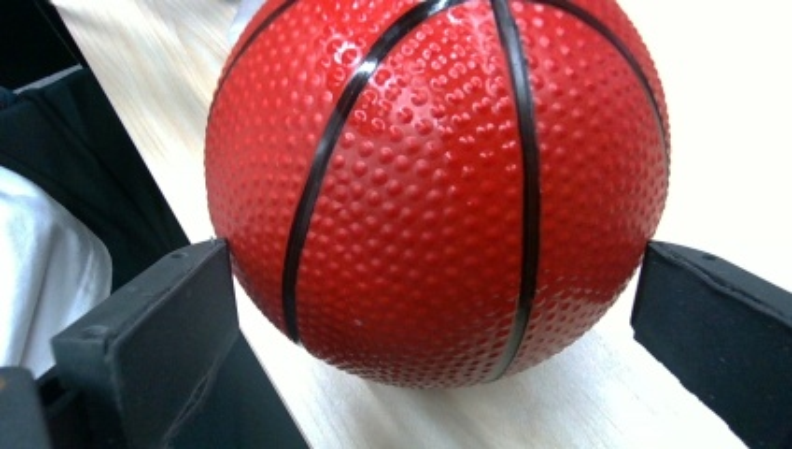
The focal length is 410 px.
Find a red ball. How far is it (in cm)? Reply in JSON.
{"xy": [439, 188], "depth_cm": 6.1}
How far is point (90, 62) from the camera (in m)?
0.288
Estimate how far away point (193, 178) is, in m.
0.217
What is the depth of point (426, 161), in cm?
6.0
